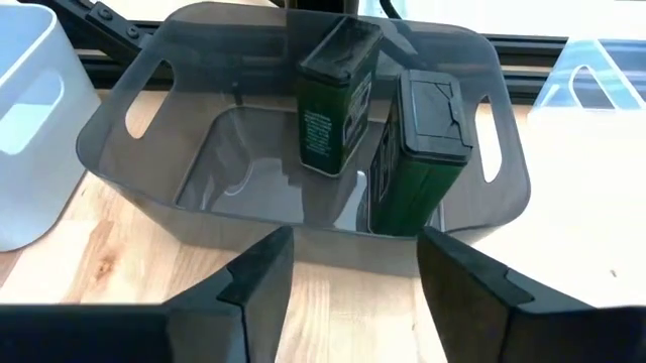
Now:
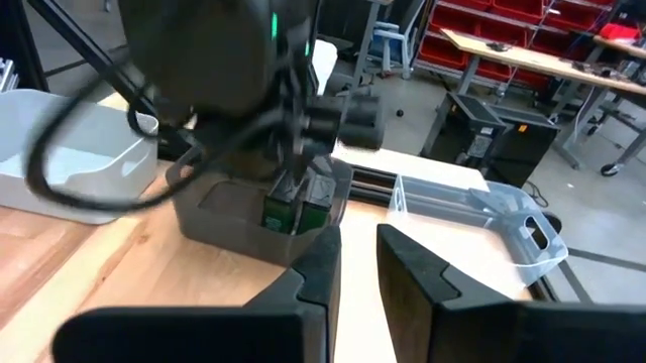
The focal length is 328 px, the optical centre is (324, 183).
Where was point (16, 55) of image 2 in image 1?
out of view
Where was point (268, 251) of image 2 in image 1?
[350, 257]
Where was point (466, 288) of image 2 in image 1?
on the gripper
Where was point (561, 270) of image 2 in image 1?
out of view
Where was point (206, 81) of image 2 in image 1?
moved
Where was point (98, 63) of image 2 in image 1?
out of view
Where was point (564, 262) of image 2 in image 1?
out of view
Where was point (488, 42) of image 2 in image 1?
out of view
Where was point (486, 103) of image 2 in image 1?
out of view
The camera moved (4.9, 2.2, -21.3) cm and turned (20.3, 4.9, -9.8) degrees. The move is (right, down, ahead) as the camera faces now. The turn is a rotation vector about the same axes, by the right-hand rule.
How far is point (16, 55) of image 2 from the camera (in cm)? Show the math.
Match in image 1: out of view, so can't triangulate
Estimated depth ≈ 41.6 cm
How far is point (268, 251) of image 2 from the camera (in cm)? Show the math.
Match in image 1: (350, 257)
Lens distortion: small
Without the rotation = (350, 257) rotated by (-20.3, -4.9, 9.8) degrees = (297, 397)
Disparity in y = 397 - 251 = 146 px
Pixels from centre = 397 - 183 = 214 px
Depth = (focal length · move down - pixels from centre · move ahead) / disparity = (328 · 2.2 - 214 · (-21.3)) / 146 = (721.6 - (-4558.2)) / 146 = 5279.8 / 146 = 36.2 cm
